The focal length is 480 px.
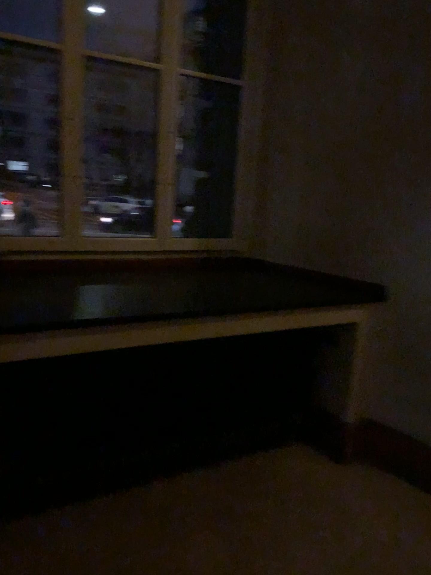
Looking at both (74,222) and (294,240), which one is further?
(294,240)

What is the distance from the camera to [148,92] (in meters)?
2.70

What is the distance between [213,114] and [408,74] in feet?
4.17

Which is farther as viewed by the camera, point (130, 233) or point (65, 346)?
point (130, 233)

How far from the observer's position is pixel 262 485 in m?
2.29

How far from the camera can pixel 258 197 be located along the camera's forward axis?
9.95 feet

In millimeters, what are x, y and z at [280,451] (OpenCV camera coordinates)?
(359, 928, 2600)

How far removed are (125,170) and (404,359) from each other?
1.82m

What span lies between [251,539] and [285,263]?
1.54 metres

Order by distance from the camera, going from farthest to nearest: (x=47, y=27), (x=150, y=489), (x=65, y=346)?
1. (x=47, y=27)
2. (x=150, y=489)
3. (x=65, y=346)

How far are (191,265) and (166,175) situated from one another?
0.58 metres

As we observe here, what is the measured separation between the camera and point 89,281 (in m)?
2.39

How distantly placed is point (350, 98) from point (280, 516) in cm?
207

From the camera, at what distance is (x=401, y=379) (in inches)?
95.4

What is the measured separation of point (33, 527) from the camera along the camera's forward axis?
6.24ft

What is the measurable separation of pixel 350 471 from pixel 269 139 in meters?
1.95

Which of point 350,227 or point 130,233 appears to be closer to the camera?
point 350,227

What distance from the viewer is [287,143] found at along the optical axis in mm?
2838

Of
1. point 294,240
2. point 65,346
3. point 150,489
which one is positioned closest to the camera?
point 65,346

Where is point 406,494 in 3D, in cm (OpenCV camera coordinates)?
(92, 103, 230)

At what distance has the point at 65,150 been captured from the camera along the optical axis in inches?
99.1

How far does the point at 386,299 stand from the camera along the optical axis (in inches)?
96.6

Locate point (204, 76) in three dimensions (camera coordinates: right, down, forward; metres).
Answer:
(-0.07, -1.32, 3.07)
